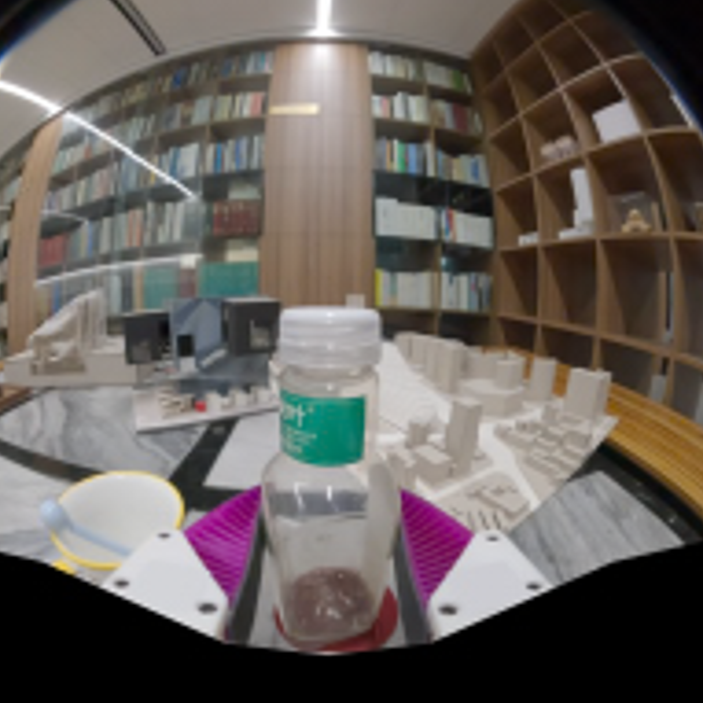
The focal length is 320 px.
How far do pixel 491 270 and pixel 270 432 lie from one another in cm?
232.5

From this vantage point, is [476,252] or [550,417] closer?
[550,417]

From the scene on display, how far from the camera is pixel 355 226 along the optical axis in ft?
6.779

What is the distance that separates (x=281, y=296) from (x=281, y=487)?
2068 millimetres

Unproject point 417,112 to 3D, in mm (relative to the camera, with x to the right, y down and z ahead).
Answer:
(555, -1866, 1942)

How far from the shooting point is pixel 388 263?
240.0 centimetres

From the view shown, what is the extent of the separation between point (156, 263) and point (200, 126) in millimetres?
1124

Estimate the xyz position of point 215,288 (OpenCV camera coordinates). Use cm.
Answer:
(-93.1, -44.1, 205.7)

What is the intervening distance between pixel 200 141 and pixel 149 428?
2358 millimetres

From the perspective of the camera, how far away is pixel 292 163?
6.354 ft

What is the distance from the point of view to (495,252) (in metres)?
2.232

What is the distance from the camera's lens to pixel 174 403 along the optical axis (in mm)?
516

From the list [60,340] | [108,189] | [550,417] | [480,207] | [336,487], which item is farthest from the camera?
[480,207]

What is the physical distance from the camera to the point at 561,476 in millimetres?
335

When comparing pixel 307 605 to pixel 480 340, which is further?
pixel 480 340

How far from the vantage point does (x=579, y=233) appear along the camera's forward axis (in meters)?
1.350

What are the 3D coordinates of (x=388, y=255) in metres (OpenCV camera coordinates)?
(0.289, -0.735, 2.393)

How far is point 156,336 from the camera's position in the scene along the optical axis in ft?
1.745

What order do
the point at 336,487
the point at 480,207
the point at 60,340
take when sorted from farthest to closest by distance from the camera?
the point at 480,207
the point at 60,340
the point at 336,487

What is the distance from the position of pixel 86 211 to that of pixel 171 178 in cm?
87.0

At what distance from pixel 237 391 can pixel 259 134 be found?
7.858ft

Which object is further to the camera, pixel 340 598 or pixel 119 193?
pixel 119 193

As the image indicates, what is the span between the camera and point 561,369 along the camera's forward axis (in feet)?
4.457
